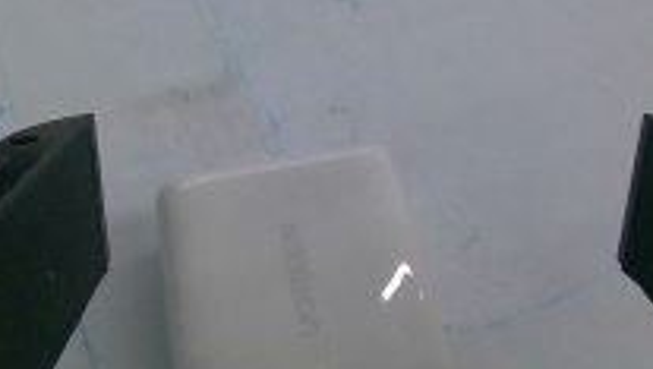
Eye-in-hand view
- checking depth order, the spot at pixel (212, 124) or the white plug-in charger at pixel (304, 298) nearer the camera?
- The white plug-in charger at pixel (304, 298) is nearer.
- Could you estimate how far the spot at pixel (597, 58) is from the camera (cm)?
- About 17.7 centimetres from the camera.
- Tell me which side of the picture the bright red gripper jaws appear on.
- The jaws are black, not red, and appear on both sides.
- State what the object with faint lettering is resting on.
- It is resting on a pale surface with blue lines and smudges.
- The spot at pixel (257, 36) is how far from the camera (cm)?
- Close to 17.5 centimetres.
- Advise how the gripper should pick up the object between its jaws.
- Center the jaws on its opposite sides and close them gently, since its glossy surface may be slippery.
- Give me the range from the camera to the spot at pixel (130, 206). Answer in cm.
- The spot at pixel (130, 206) sits about 15.3 centimetres away.
